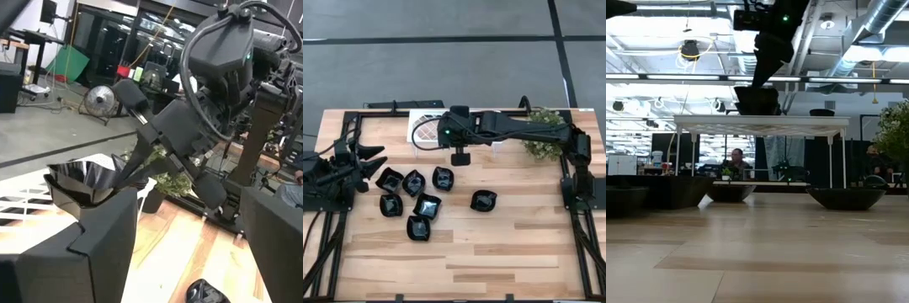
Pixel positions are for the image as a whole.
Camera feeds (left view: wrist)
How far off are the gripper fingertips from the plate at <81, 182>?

Around 27.0 cm, I'd say.

